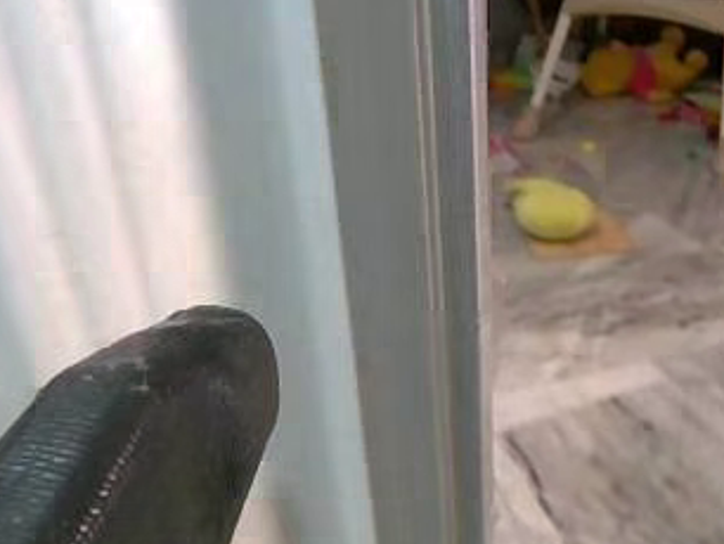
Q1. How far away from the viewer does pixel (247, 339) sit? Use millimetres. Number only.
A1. 101

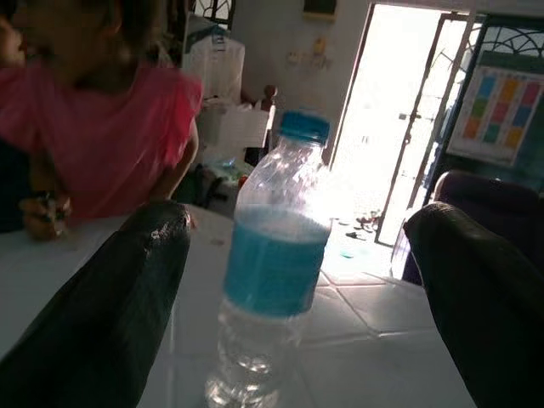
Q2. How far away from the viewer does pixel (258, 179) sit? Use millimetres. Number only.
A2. 235

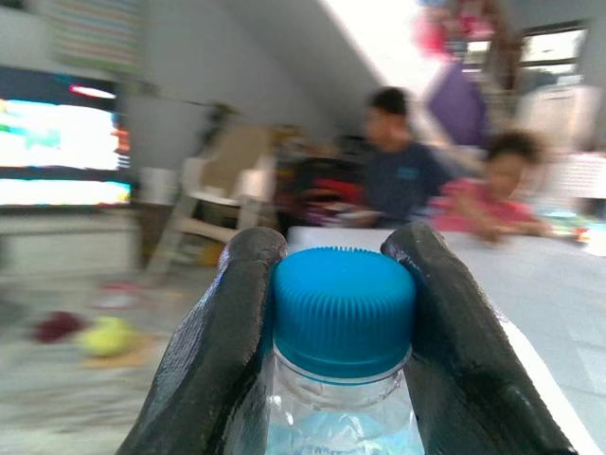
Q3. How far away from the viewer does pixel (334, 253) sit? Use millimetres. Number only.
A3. 83

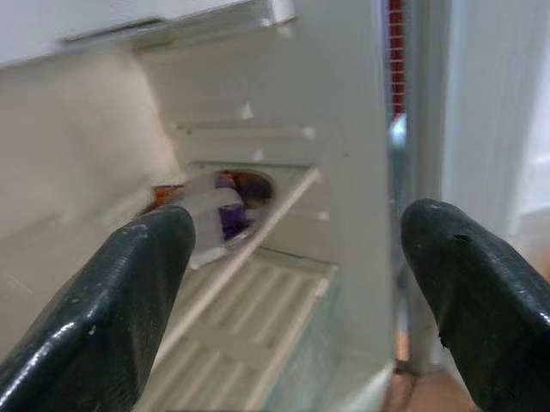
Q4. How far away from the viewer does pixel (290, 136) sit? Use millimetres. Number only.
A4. 448

